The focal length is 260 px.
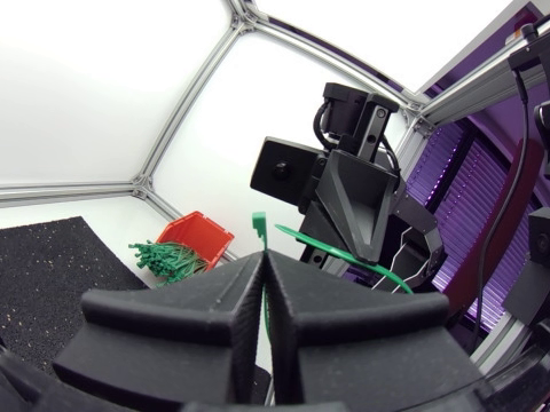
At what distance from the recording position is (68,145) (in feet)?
1.641

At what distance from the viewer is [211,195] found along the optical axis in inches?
34.52

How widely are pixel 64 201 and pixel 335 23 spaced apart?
0.888 m

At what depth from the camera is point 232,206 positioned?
0.869m

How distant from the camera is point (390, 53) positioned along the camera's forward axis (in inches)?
21.94

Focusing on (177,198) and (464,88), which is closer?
(464,88)

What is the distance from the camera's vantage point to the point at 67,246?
0.414 meters

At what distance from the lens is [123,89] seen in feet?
1.863

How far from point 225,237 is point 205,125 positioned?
39.8 cm

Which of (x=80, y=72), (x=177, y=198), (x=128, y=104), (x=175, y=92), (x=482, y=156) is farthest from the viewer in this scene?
(x=482, y=156)

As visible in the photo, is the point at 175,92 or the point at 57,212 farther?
the point at 175,92

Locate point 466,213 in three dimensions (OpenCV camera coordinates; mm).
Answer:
(2099, 125, 2279)

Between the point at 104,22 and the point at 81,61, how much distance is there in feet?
0.334

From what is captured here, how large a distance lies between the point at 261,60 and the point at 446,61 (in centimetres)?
60.3

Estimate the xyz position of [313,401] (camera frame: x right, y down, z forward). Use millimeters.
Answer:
(6, 30, 31)

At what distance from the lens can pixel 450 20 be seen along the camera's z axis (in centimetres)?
31.2

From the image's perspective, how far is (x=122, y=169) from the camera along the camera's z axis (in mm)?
776
